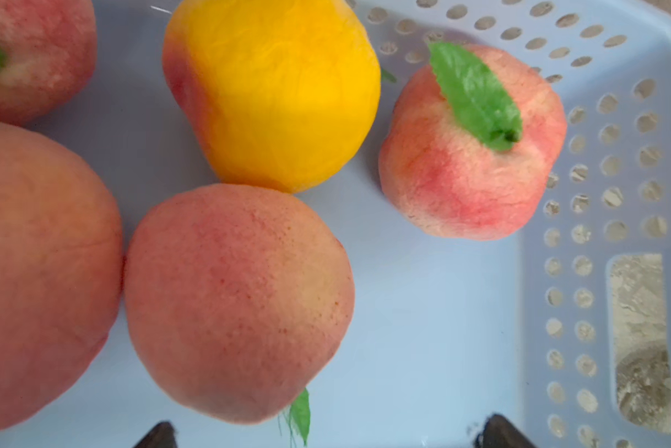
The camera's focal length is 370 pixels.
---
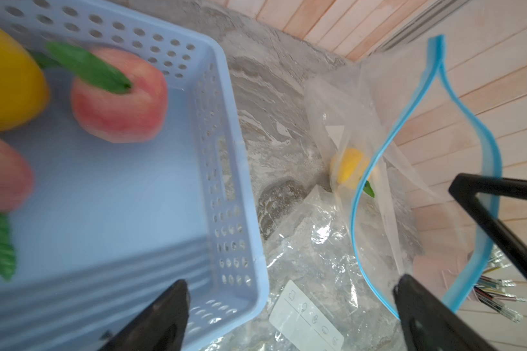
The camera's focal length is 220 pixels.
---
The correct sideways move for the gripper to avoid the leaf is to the right.
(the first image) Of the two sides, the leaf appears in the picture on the right.
